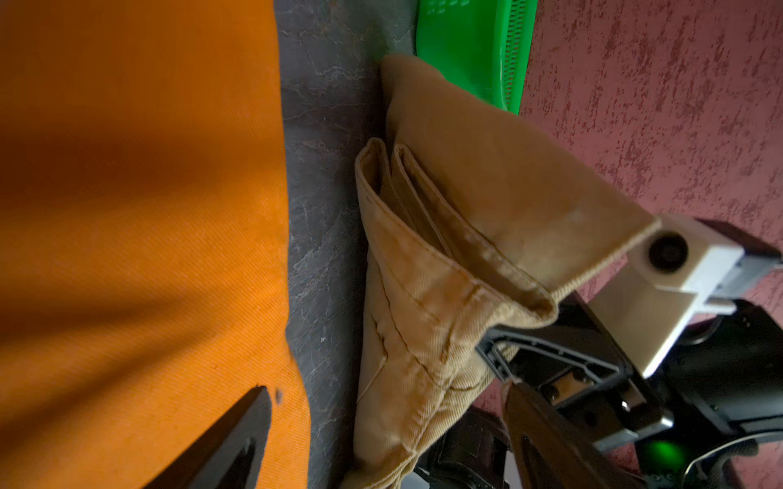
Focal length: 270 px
In the pointing direction, the distance still to close between the jaws and the green basket at (474, 36) is 24 centimeters.
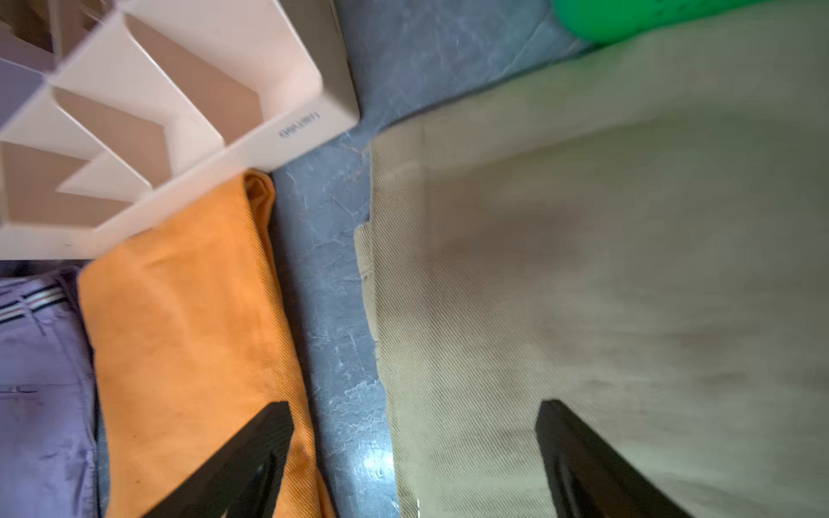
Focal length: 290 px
In the pointing direction, the distance still to close between the jaws and the green basket at (600, 20) is 11 centimeters.
